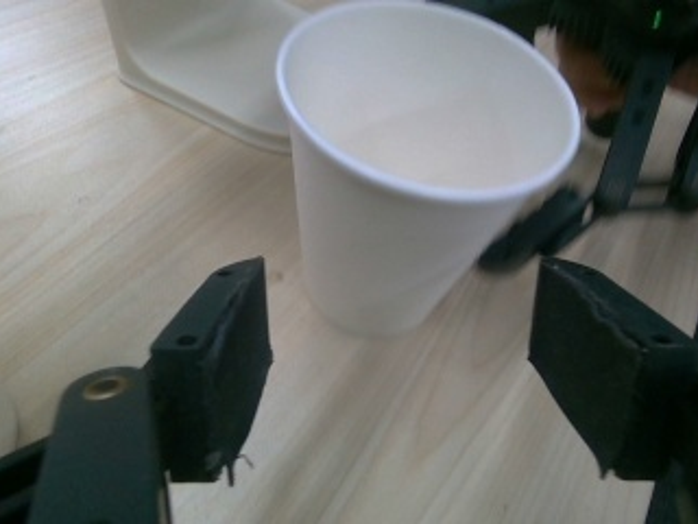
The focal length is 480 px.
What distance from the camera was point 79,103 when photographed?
22.2 cm

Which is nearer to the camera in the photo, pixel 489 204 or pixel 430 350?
pixel 489 204

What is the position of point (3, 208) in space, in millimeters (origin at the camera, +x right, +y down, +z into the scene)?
(-135, -21, 185)

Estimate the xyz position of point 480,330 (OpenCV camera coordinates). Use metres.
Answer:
(0.052, 0.027, 0.185)

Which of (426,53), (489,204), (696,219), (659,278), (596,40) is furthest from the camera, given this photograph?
(696,219)

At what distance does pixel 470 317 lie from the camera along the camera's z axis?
0.617 ft

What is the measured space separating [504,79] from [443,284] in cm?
6.5

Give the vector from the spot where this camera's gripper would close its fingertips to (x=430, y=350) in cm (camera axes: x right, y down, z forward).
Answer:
(2.0, 2.6, 6.5)

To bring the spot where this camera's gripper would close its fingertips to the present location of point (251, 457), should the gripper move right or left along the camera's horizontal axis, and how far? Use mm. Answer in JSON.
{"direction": "left", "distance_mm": 42}

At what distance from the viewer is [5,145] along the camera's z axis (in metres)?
0.20

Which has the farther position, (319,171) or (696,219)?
(696,219)

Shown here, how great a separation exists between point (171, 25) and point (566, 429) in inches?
9.69

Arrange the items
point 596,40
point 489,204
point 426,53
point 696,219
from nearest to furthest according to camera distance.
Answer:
point 489,204
point 426,53
point 596,40
point 696,219

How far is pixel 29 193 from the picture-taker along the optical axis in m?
0.19

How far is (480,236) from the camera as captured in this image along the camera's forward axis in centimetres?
13.2

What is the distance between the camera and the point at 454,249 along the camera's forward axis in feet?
0.43

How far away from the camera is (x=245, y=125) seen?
220mm

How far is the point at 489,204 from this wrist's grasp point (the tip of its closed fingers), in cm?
3.1

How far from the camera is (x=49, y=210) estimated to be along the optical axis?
18.8 centimetres

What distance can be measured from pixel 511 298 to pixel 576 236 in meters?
0.05

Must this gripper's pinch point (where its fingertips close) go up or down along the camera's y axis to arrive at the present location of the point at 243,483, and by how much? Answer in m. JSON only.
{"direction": "down", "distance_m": 0.060}

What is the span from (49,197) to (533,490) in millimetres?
211

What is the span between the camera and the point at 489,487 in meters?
0.15

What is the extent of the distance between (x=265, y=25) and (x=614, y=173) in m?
0.20

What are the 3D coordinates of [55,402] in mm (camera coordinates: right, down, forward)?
(-93, 45, 150)

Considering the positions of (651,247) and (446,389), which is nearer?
(446,389)
